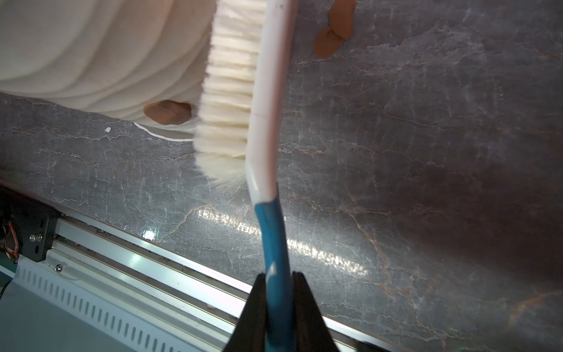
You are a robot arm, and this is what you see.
<question>I'm wondering how far the point at (392, 184) is from the brush near (264, 106). [cm] Digits only.</question>
<answer>17.0</answer>
<question>Would you say the point at (359, 337) or the brush near (264, 106) is farther from the camera?</question>
<answer>point at (359, 337)</answer>
<question>camera to the point at (153, 320) distance pls
[cm] Digits only.</question>
<answer>24.0</answer>
<question>Distance of the point at (392, 184) from the lens (cm)? Digits only.</question>
<answer>18.9</answer>
<question>Which is nearer in depth, the point at (206, 233) or the point at (378, 141)?</question>
<answer>point at (378, 141)</answer>
<question>How far are the point at (153, 320) and the point at (206, 233) from each other (cm)? Digits only.</question>
<answer>12.3</answer>
<question>Now determine: the point at (381, 286) or the point at (240, 138), which is farther from the camera?</question>
<answer>point at (381, 286)</answer>
<question>Next, the distance between the point at (240, 138) and the point at (378, 141). [cm] Digits only.</question>
<answer>16.3</answer>
